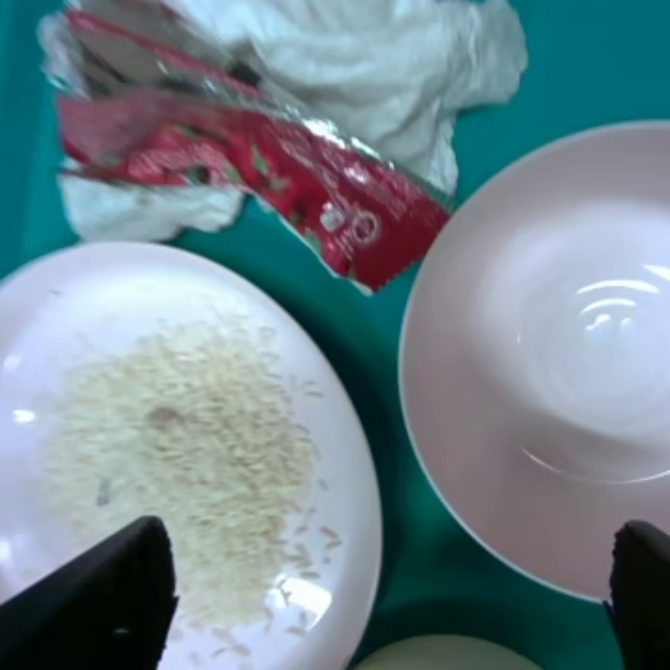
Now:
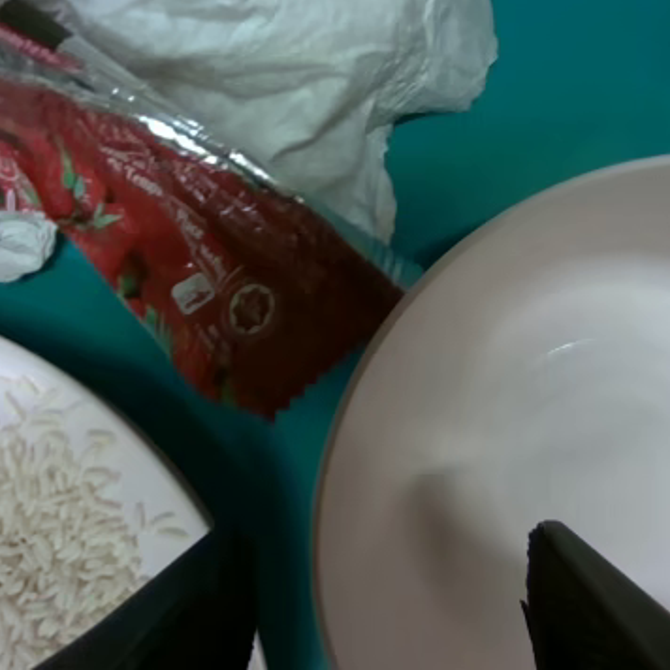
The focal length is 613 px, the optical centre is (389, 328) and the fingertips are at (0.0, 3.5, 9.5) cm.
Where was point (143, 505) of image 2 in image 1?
[295, 376]
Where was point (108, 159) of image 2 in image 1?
[283, 147]
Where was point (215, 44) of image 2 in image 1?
[342, 76]
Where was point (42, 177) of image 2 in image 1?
[239, 162]
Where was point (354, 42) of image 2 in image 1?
[422, 69]
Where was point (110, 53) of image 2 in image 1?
[282, 86]
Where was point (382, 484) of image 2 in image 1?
[446, 346]
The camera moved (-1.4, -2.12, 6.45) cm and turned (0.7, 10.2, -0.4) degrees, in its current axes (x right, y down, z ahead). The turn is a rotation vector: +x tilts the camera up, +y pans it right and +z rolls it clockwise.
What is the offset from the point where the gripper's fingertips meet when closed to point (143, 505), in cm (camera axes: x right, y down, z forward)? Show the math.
Same point in image 1: (295, 376)
Lens distortion: small
Without the rotation = (295, 376) rotated by (-0.7, -10.2, 0.4) degrees = (178, 385)
Disparity in y = 385 − 505 = -120 px
Pixels from centre = 385 − 328 = 57 px
Depth = (focal length × move down − pixels from centre × move ahead) / disparity = (613 × (-2.12) − 57 × 6.45) / (-120) = (-1299.56 − 367.65) / (-120) = -1667.21 / (-120) = 13.9 cm
Right of the camera = (x − centre x) × depth / focal length = (143 − 389) × 13.9 / 613 = -5.6 cm
Down from the camera = (y − centre y) × depth / focal length = (505 − 328) × 13.9 / 613 = 4.0 cm
Offset = (right, down, depth) − fingertips = (-5.6, 4.0, 13.9) − (0.0, 3.5, 9.5) = (-5.6, 0.5, 4.4) cm
Between the fingers? no
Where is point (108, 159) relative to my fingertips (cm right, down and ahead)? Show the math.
Same point in image 1: (283, 147)
Lens distortion: small
Without the rotation = (283, 147) rotated by (-0.7, -10.2, 0.4) degrees = (168, 145)
Disparity in x = 168 − 108 = 60 px
Pixels from centre = 168 − 389 = -221 px
Depth = (focal length × move right − pixels from centre × move ahead) / disparity = (613 × (-1.4) − (-221) × 6.45) / 60 = (-858.2 − (-1425.45)) / 60 = 567.25 / 60 = 9.5 cm
Right of the camera = (x − centre x) × depth / focal length = (108 − 389) × 9.5 / 613 = -4.4 cm
Down from the camera = (y − centre y) × depth / focal length = (159 − 328) × 9.5 / 613 = -2.6 cm
Offset = (right, down, depth) − fingertips = (-4.4, -2.6, 9.5) − (0.0, 3.5, 9.5) = (-4.4, -6.1, 0.0) cm
Between the fingers? no
